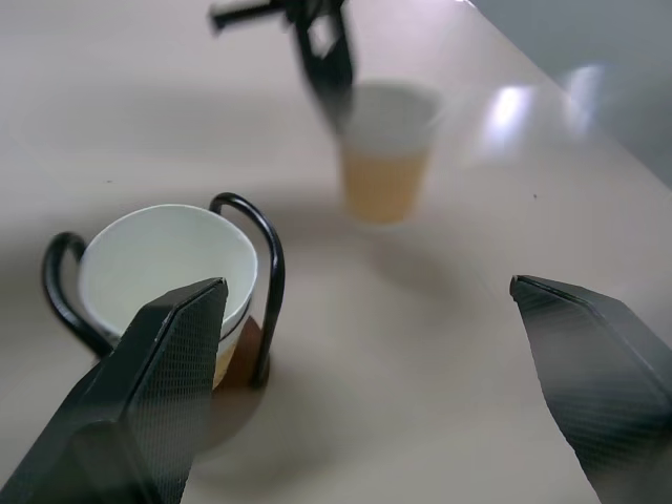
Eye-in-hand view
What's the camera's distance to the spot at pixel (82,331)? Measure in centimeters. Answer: 15.2 centimeters.
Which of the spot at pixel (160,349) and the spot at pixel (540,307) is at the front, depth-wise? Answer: The spot at pixel (160,349).
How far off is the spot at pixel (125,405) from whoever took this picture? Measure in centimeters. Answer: 5.8 centimeters.
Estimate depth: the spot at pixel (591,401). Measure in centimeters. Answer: 7.4 centimeters.
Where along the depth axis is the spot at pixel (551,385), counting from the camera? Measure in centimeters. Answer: 8.6 centimeters.
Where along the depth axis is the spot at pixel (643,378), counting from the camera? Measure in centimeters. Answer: 6.3 centimeters.
